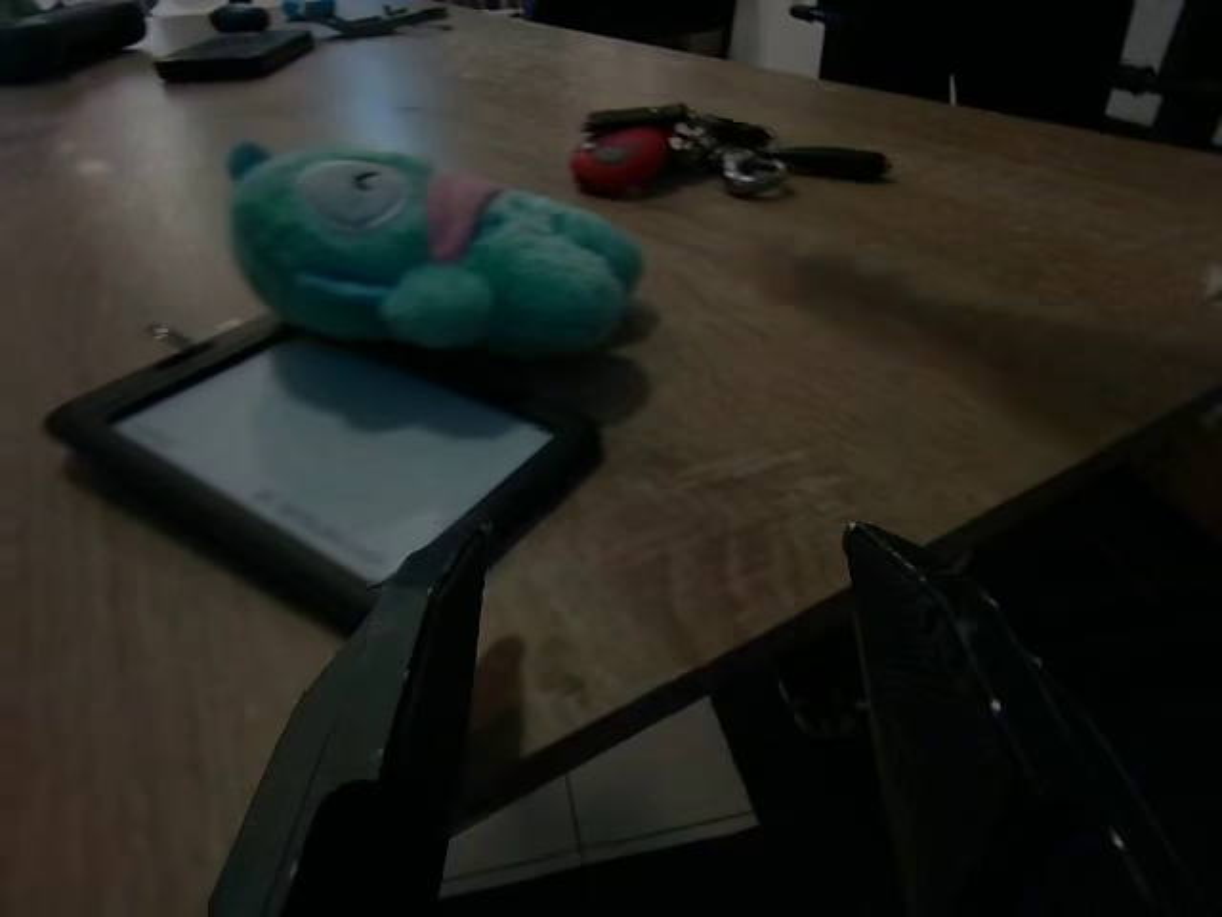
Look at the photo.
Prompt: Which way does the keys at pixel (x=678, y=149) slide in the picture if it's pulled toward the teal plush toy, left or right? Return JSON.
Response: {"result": "left"}

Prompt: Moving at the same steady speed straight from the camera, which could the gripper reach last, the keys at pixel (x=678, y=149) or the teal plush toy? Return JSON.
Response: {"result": "the keys"}

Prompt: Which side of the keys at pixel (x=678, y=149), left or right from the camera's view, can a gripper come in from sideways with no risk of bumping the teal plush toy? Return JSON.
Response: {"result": "right"}

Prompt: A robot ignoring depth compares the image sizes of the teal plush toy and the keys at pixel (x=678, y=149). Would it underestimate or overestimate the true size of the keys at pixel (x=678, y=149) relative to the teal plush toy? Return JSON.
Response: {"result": "underestimate"}

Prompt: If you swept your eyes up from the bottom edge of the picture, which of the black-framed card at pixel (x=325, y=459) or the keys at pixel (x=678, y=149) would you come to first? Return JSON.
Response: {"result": "the black-framed card"}

